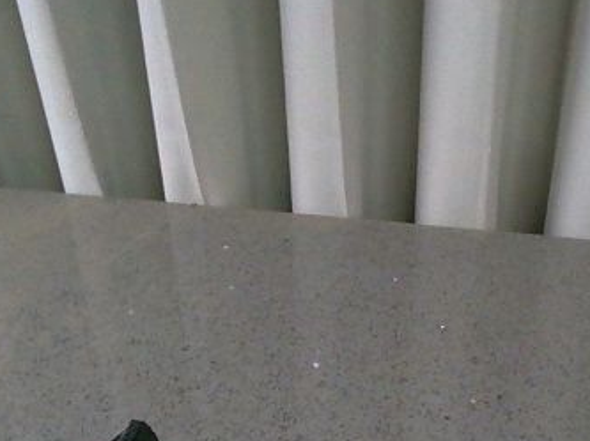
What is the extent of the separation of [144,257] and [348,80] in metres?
0.246

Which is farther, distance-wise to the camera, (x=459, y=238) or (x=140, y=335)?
(x=459, y=238)

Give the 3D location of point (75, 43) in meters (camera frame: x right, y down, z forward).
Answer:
(-0.204, -0.164, 0.713)

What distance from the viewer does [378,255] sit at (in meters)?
0.649

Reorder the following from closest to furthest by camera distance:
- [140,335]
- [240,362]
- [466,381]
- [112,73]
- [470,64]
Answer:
[466,381], [240,362], [140,335], [470,64], [112,73]

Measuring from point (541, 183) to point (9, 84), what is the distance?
1.837ft

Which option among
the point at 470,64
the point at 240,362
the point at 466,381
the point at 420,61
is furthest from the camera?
the point at 420,61

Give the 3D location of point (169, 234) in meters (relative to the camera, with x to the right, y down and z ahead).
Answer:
(-0.120, 0.015, 0.708)

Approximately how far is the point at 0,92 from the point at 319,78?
36.2cm

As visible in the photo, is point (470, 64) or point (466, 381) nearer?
point (466, 381)

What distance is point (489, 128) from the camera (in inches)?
25.19

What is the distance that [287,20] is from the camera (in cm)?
64.2

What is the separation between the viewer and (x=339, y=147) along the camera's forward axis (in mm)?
683

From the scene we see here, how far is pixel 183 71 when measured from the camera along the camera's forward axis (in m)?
0.679

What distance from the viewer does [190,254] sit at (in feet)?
2.186

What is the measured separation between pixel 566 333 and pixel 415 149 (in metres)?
0.262

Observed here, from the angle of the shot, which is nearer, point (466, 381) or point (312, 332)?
point (466, 381)

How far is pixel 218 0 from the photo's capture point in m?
0.671

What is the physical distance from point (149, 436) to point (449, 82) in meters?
0.575

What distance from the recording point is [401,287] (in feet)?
1.954

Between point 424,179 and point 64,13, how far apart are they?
367mm

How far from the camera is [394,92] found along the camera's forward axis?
2.257ft

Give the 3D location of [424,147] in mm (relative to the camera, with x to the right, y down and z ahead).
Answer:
(125, -69, 680)
